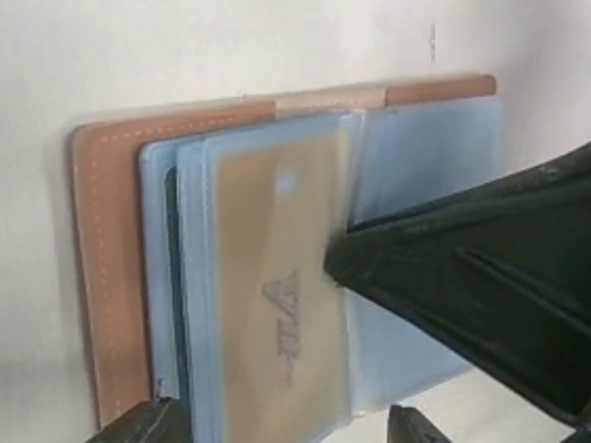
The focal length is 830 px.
1. Camera-to-pixel (215, 206) range? Reply in plain English.
0.199m.
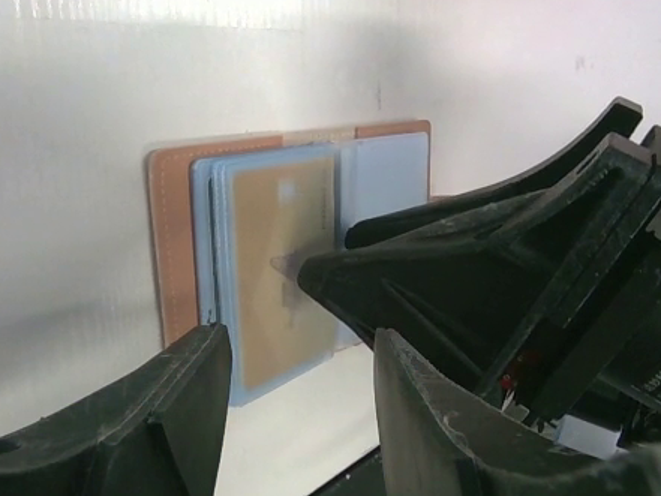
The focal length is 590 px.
2. Camera-to-pixel (306, 218) range? Reply in plain English.
0.242m.
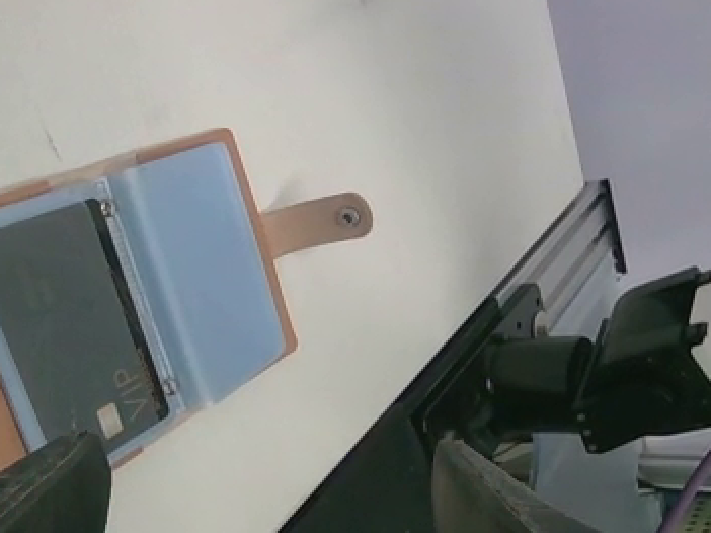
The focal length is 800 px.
3. Camera-to-pixel (106, 33) range? Reply in plain English.
0.301m.
